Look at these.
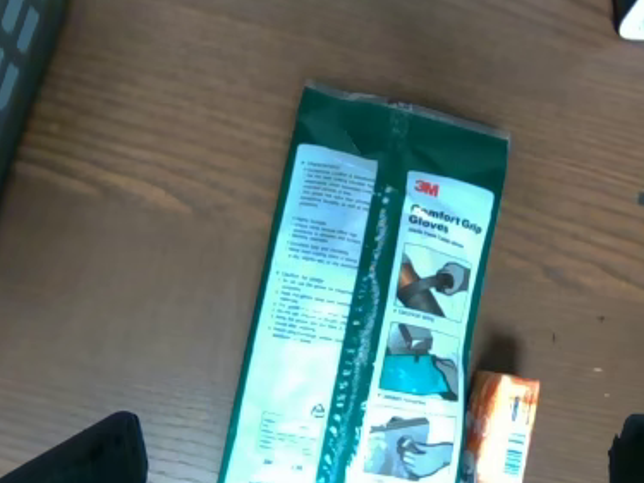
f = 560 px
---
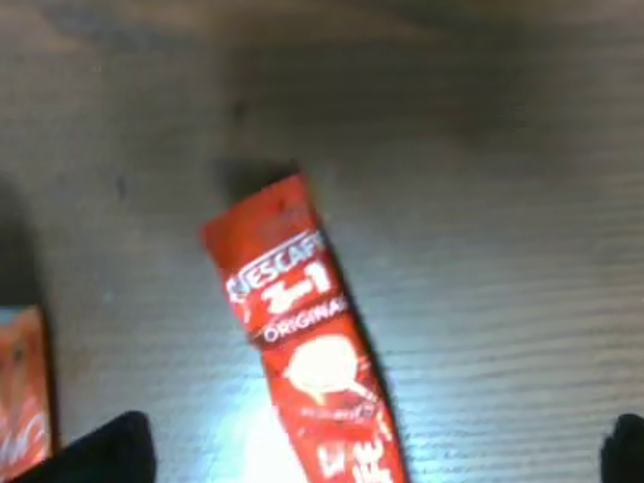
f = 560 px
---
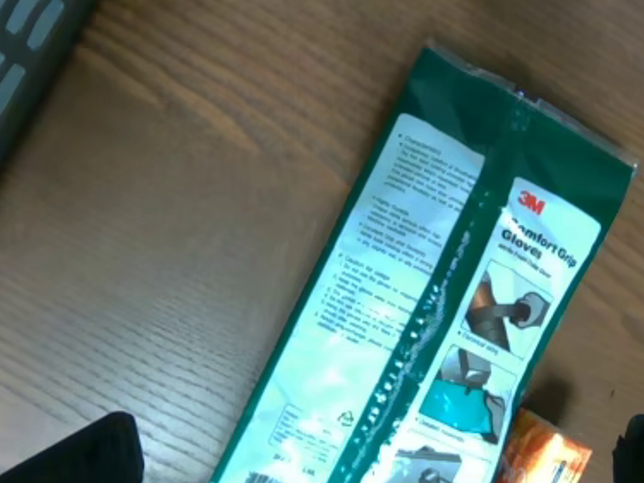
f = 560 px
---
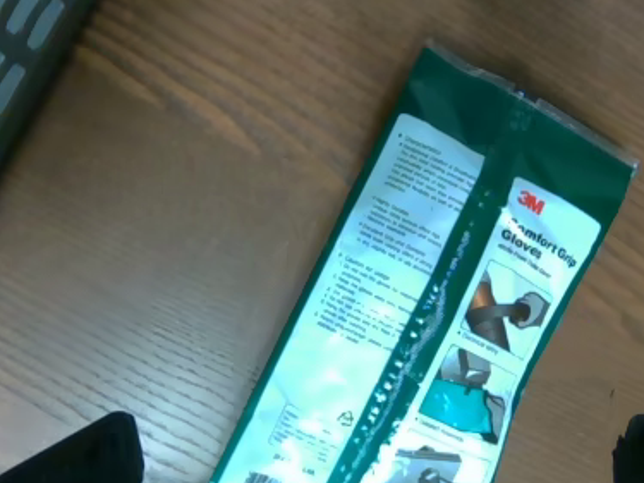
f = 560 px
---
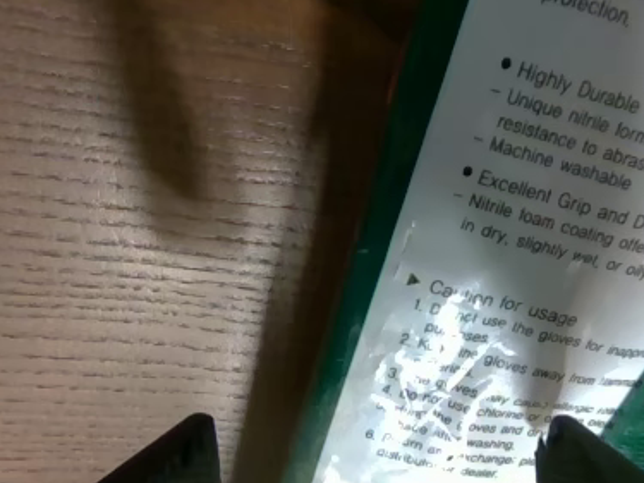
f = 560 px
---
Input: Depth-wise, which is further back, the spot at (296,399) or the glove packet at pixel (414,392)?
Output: The spot at (296,399).
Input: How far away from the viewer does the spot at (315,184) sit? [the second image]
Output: Approx. 157 millimeters.
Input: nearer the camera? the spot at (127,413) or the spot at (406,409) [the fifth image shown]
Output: The spot at (406,409).
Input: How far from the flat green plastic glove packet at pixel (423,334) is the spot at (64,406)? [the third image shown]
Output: Approx. 202 millimeters.
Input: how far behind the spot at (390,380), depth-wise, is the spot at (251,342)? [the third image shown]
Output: Approx. 46 millimeters.
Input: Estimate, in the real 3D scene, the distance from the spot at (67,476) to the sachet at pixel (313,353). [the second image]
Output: Approx. 84 millimeters.
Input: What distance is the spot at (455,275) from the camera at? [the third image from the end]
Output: Approx. 278 millimeters.
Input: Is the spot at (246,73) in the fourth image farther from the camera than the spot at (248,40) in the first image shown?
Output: No.
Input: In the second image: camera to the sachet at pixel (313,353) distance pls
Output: Approx. 155 millimeters.
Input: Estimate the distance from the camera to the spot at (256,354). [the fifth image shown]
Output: Approx. 141 millimeters.
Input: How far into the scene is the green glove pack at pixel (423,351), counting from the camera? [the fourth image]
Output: Approx. 276 millimeters.
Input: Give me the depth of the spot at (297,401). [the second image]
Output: Approx. 158 millimeters.
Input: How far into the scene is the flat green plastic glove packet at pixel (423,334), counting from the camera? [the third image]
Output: Approx. 276 millimeters.
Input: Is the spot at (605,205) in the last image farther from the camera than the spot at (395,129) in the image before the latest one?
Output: No.
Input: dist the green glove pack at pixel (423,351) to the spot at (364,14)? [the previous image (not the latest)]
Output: Approx. 197 millimeters.
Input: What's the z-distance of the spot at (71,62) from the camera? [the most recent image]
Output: Approx. 108 millimeters.
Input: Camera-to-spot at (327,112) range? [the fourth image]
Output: Approx. 326 millimeters.
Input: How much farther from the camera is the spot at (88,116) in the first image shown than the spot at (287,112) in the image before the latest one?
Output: 58 millimeters.
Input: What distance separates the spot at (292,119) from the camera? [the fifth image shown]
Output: Approx. 116 millimeters.
